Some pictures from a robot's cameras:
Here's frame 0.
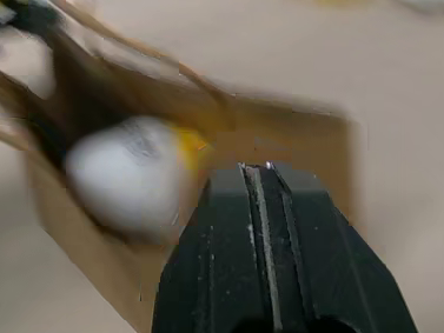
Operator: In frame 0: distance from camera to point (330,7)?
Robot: Somewhere near 51.8 cm.
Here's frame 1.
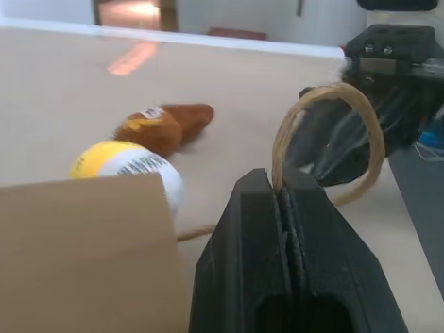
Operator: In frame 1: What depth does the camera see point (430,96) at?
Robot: Looks like 18.6 cm.
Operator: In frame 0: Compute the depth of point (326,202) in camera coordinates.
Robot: About 7.7 cm from the camera.
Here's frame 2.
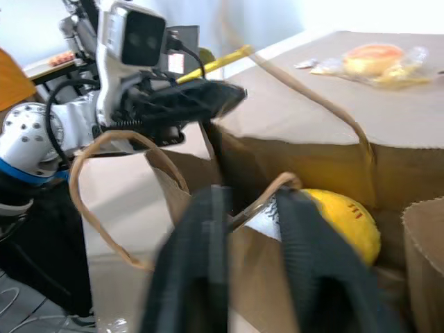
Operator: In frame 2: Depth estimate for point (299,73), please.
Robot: The depth is 59.0 cm.
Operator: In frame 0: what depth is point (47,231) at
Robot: Approximately 32.0 cm.
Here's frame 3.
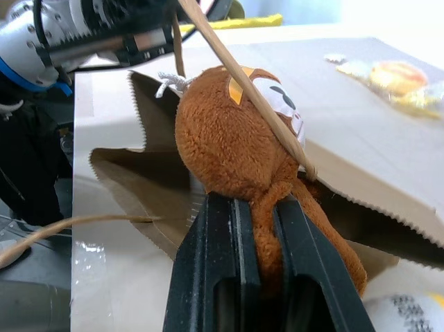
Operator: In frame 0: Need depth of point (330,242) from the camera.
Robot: It's about 7.0 cm away.
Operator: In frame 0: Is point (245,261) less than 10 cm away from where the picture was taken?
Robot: yes
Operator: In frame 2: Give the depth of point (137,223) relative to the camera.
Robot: Its depth is about 33.7 cm.
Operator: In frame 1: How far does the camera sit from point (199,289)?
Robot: Estimated at 6.1 cm.
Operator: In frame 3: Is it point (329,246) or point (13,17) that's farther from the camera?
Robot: The more distant is point (13,17).
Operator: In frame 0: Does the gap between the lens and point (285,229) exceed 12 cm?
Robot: no
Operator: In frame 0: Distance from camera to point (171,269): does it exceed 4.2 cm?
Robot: yes
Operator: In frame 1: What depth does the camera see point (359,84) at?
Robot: 19.9 cm or so.
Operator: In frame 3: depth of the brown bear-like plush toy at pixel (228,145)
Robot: 7.6 cm, roughly.
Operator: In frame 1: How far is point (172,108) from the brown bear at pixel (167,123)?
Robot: About 3.1 cm, straight-line.
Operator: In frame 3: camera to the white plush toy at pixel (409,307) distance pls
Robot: Roughly 17.5 cm.
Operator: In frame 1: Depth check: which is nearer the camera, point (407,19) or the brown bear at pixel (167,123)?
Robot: Point (407,19) sits closer.
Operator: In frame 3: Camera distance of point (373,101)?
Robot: Close to 47.9 cm.
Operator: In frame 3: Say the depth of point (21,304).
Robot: 38.7 cm, roughly.
